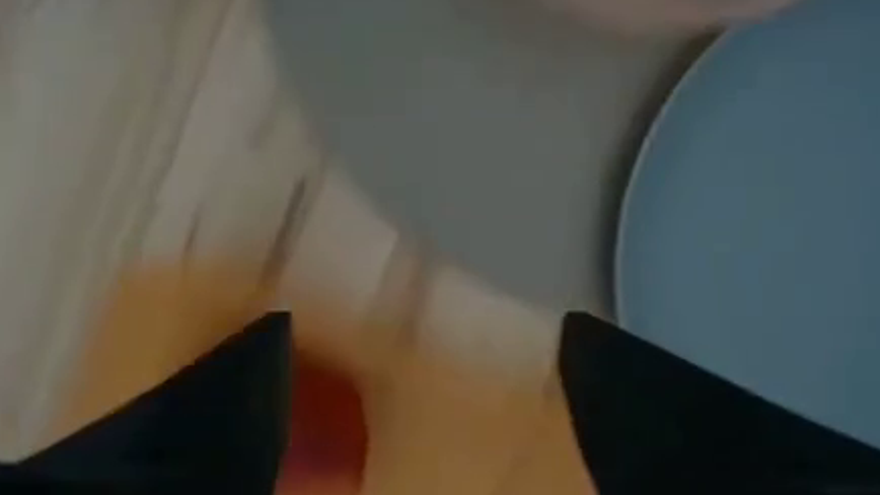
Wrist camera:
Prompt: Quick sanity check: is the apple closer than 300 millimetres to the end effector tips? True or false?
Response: True.

